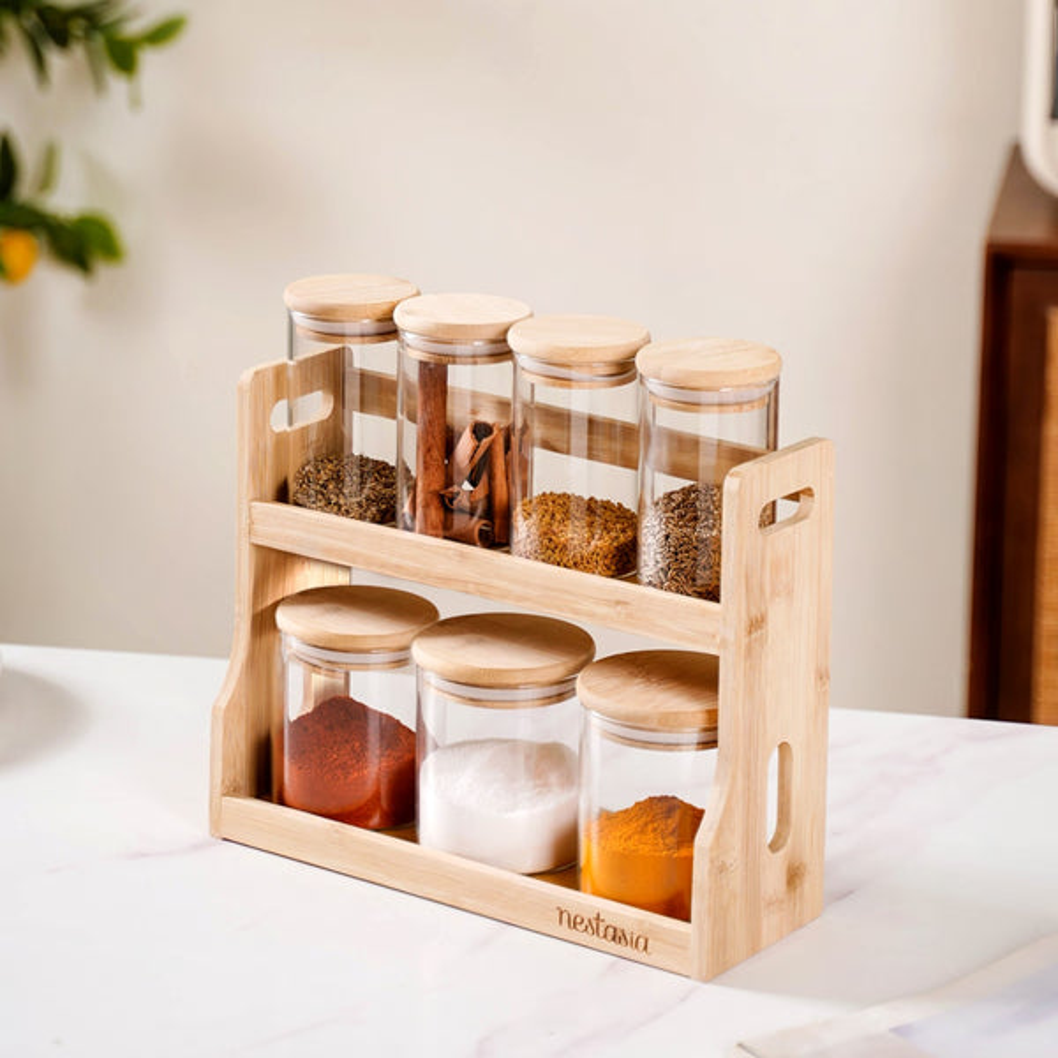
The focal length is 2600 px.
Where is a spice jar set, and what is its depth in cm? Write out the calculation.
Location: (506, 690)
Edge pixels: (290, 288), (760, 944)
Span in pixels = sqrt((760 - 290)**2 + (944 - 288)**2) = 807 px
Actual span ~ 38.3 cm
Depth = focal length * actual span / span in pixels = 2600 * 38.3 / 807 = 123.4 cm
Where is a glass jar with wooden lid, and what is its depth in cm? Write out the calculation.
Location: (644, 774)
Edge pixels: (637, 905), (655, 651)
Span in pixels = sqrt((655 - 637)**2 + (905 - 651)**2) = 255 px
Actual span ~ 11.7 cm
Depth = focal length * actual span / span in pixels = 2600 * 11.7 / 255 = 119.3 cm
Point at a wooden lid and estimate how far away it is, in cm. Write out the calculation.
Location: (503, 649)
Edge pixels: (411, 649), (593, 651)
Span in pixels = sqrt((593 - 411)**2 + (651 - 649)**2) = 182 px
Actual span ~ 8.6 cm
Depth = focal length * actual span / span in pixels = 2600 * 8.6 / 182 = 122.9 cm
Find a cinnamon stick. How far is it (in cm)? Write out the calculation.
Location: (431, 448)
Edge pixels: (429, 535), (432, 364)
Span in pixels = sqrt((432 - 429)**2 + (535 - 364)**2) = 171 px
Actual span ~ 8.3 cm
Depth = focal length * actual span / span in pixels = 2600 * 8.3 / 171 = 126.2 cm
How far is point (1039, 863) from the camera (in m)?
1.279
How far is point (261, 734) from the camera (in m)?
1.344
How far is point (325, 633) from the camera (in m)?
1.267
